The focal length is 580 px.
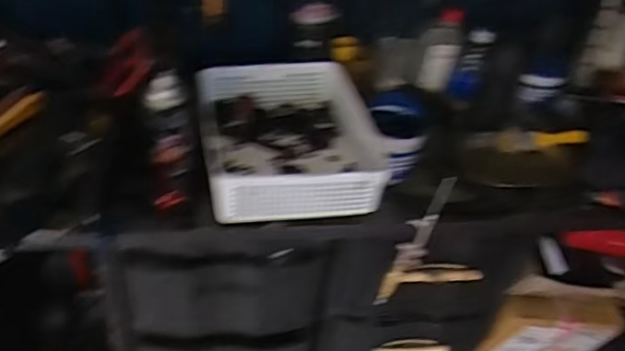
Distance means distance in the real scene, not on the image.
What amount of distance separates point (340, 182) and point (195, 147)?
232 mm

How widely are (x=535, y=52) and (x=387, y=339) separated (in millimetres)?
610

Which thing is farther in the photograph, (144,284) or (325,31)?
(325,31)

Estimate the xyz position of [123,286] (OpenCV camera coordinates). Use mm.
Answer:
(-303, 177, 909)

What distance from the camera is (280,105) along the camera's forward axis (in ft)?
3.385

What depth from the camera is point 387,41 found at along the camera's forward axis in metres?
1.129

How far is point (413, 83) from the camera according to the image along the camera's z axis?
1.167 m

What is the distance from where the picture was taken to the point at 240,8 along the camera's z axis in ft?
3.545

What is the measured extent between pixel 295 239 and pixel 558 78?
0.649m

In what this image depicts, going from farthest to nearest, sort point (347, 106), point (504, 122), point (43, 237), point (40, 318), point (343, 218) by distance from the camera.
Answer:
point (40, 318), point (504, 122), point (347, 106), point (343, 218), point (43, 237)

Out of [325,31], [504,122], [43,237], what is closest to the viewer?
[43,237]

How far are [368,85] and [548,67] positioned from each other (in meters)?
0.345

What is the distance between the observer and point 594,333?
4.367 feet

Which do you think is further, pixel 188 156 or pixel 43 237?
pixel 188 156

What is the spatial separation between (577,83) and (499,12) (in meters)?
0.217

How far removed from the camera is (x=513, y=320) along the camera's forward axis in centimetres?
125.3

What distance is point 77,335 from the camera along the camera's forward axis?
149.6 cm

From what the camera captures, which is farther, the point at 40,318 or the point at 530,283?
the point at 40,318

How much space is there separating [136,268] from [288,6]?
557 mm

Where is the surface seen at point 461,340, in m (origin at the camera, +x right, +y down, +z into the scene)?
(0.290, 0.323, 1.142)

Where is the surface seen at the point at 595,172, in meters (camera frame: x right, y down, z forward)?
(0.546, -0.004, 1.158)

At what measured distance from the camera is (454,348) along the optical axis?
114.5 centimetres

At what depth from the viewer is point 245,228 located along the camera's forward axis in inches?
32.76
